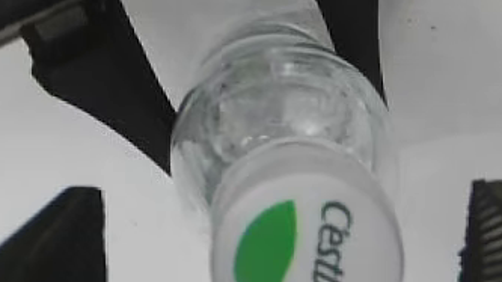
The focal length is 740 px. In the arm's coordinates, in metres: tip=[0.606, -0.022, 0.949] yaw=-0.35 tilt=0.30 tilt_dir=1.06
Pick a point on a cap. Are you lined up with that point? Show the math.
Cap: pixel (308, 278)
Spot straight below the gripper: (290, 239)
Offset right in the image ≈ 0.002 m
Offset up in the image ≈ -0.005 m
Image right, in the arm's axes = (cos(yaw), sin(yaw)) = (cos(-0.35), sin(-0.35)) = (0.939, -0.343)
Image up, in the arm's axes = (-sin(yaw), cos(yaw)) = (0.343, 0.939)
Move = offset right × image right + offset up × image up = 0.002 × (0.939, -0.343) + (-0.005) × (0.343, 0.939) = (0.000, -0.005) m
Goal = tip + move = (0.606, -0.022) + (0.000, -0.005) = (0.606, -0.027) m
Distance to move = √(0.000² + (-0.005)²) = 0.005 m
Lined up (within 0.02 m)? 0.005 < 0.02, so yes
